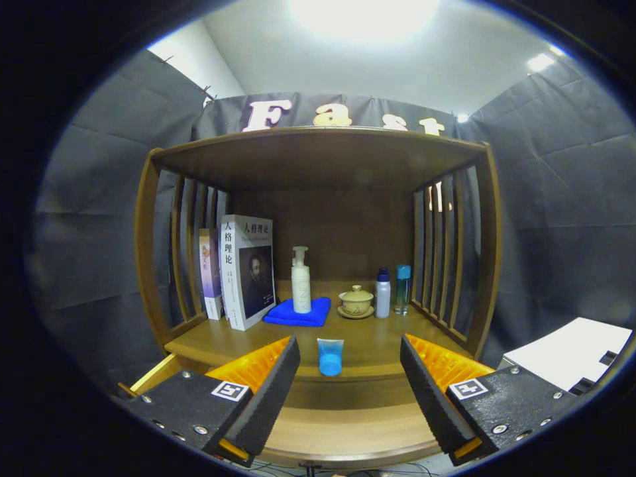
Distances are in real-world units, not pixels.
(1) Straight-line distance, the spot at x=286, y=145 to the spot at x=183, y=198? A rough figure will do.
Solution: 25 centimeters.
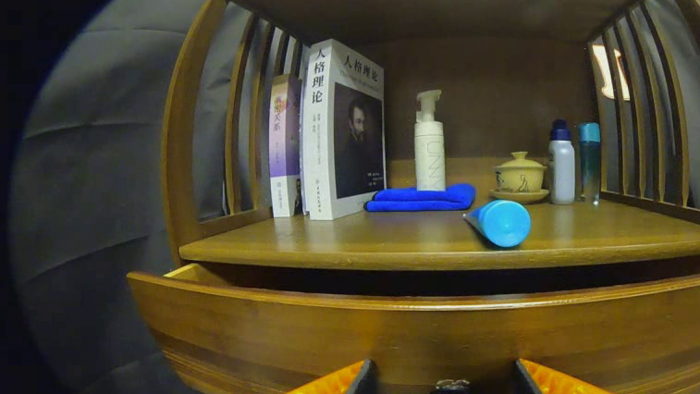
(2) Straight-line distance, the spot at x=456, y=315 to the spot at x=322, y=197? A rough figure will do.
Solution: 27 centimeters.
